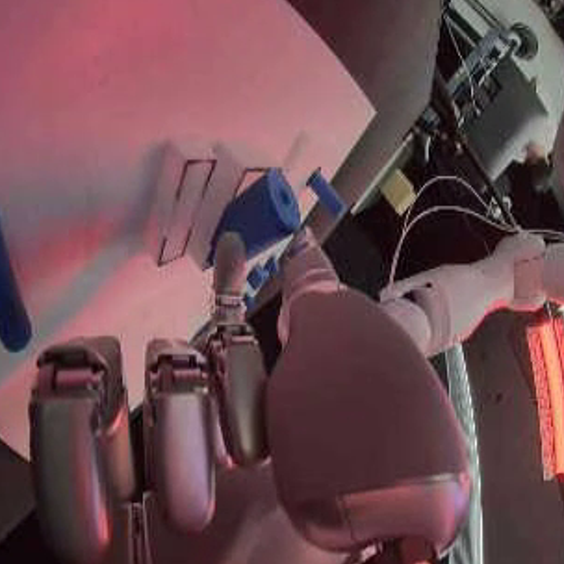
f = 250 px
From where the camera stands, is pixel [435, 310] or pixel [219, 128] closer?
pixel [219, 128]

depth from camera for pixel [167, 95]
about 8.1 cm

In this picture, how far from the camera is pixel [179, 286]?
about 19.1 cm

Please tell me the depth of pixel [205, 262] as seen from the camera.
about 15.8 cm

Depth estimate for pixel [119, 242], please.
about 10.7 cm

